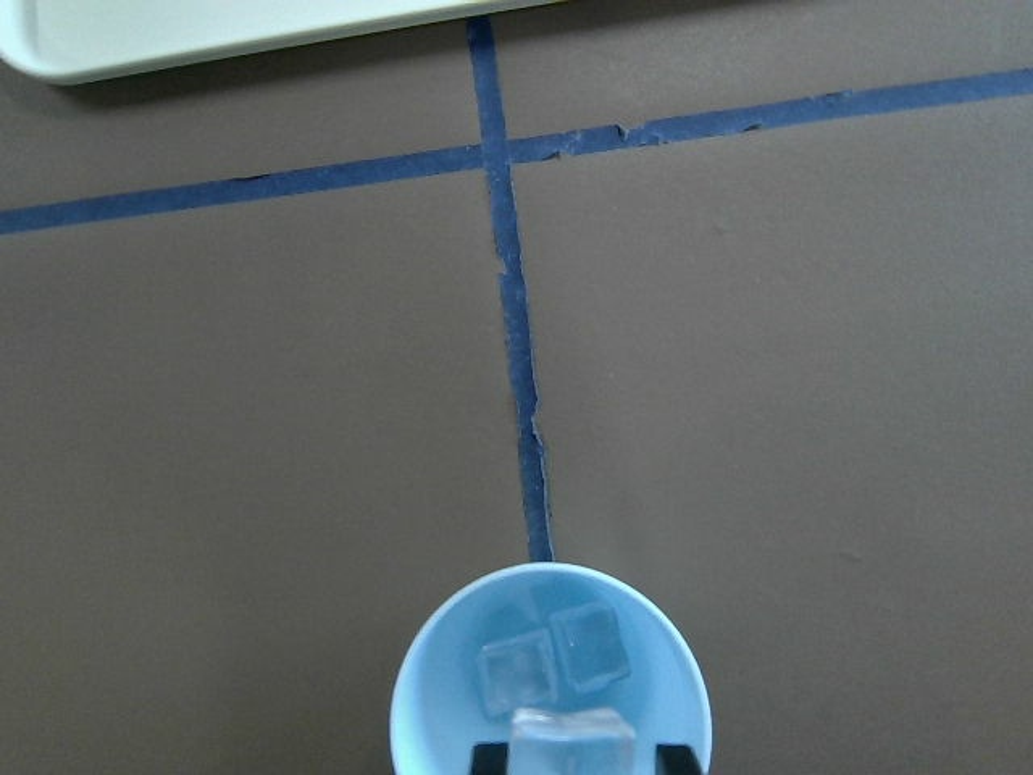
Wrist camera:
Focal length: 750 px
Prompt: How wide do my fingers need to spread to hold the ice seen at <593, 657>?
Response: roughly 21 millimetres

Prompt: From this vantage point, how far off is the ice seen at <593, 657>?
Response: roughly 248 millimetres

